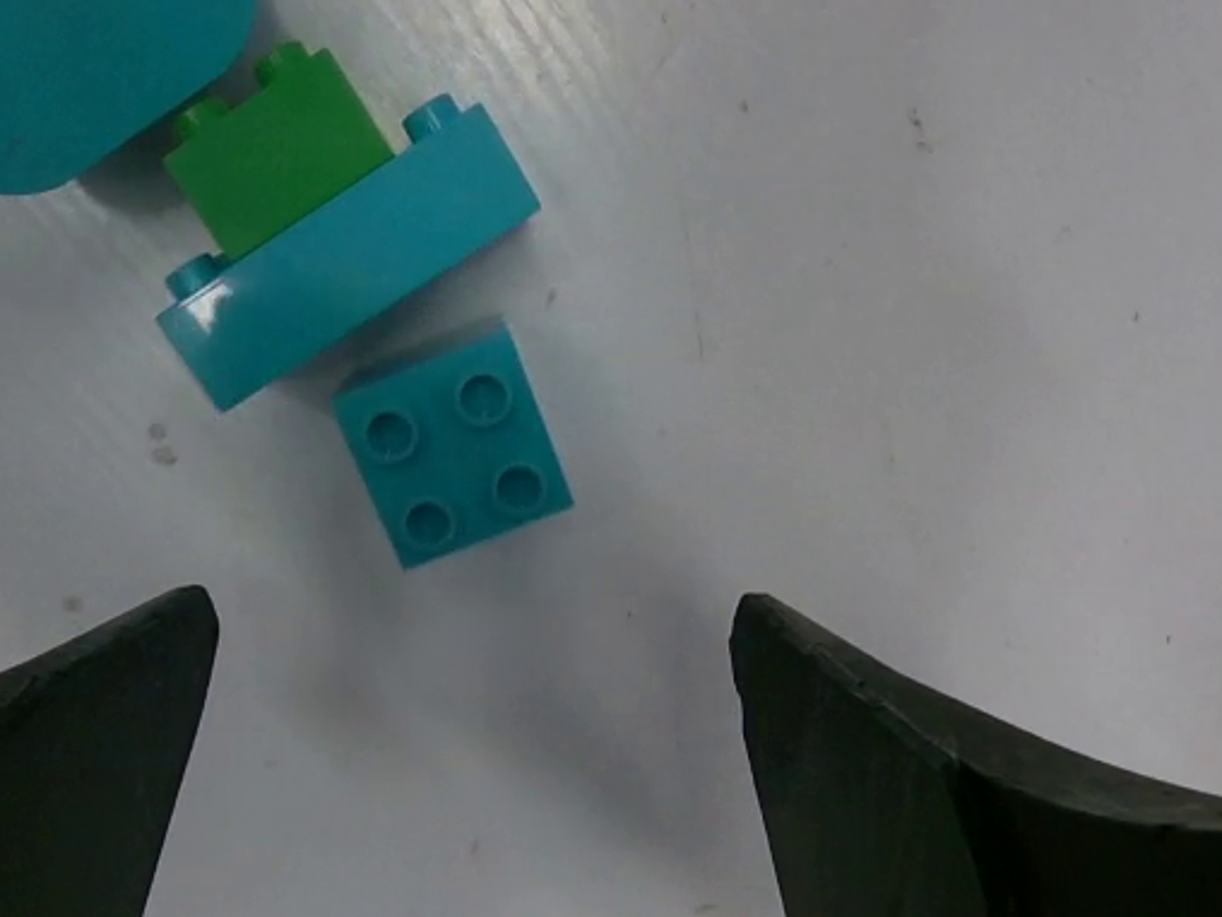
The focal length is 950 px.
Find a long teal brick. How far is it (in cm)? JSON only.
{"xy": [352, 261], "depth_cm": 15.2}
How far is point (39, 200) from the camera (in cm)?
17.7
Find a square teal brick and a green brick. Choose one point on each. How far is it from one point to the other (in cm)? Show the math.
Square teal brick: at (453, 472), depth ≈ 15.5 cm
Green brick: at (280, 145), depth ≈ 14.8 cm
Difference in the image plane ≈ 5.8 cm
Depth difference = 15.5 - 14.8 = 0.7 cm
Straight-line distance = sqrt(difference in the image plane^2 + depth difference^2) = sqrt(5.8^2 + 0.7^2) = 5.8 cm
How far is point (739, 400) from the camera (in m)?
0.193
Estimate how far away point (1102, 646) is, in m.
0.211
